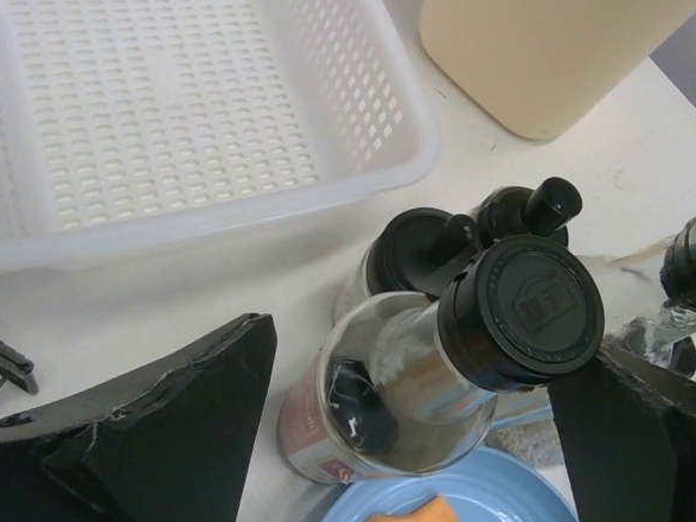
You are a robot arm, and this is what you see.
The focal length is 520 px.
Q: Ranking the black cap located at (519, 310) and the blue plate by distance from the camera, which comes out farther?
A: blue plate
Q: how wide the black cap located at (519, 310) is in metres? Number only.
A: 0.035
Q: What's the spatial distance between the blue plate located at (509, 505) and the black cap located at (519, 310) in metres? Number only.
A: 0.274
